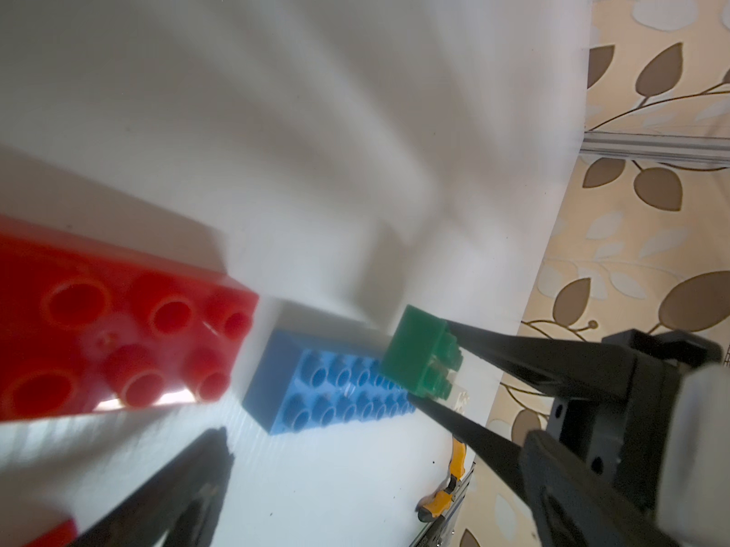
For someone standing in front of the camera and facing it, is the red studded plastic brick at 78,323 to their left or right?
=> right
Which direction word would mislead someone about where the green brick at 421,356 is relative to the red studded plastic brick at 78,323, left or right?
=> left
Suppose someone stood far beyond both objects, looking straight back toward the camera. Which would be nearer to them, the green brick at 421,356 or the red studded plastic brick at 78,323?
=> the green brick
